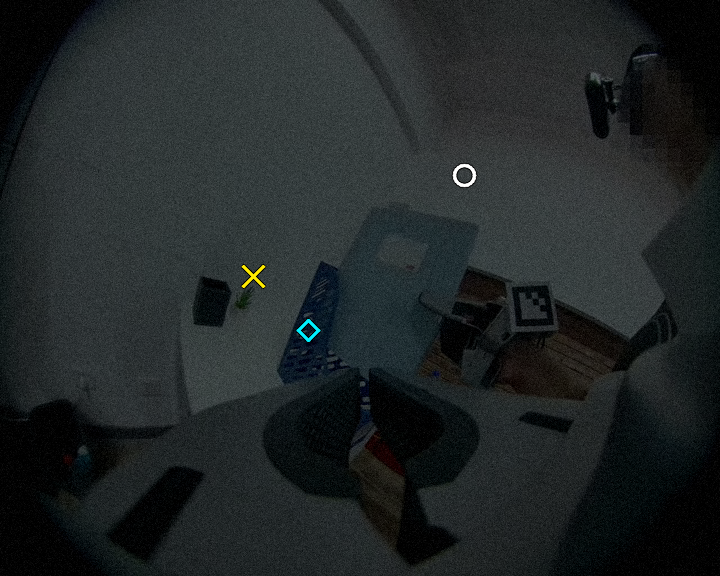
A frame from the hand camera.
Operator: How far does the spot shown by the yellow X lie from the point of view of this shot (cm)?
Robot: 57.1 centimeters.
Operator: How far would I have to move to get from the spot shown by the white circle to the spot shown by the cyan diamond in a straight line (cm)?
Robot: 142.9 centimeters.
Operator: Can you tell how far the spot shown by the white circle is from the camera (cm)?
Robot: 100.6 centimeters.
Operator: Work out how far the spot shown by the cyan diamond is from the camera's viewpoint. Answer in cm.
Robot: 34.3 centimeters.
